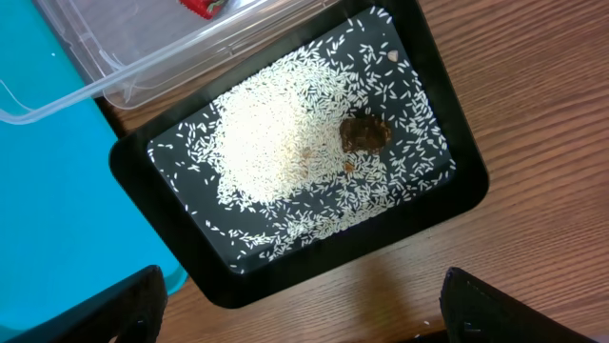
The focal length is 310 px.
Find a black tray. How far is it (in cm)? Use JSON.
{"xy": [231, 290], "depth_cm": 31.6}
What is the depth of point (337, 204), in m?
0.296
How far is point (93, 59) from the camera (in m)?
0.265
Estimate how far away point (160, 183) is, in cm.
29.8
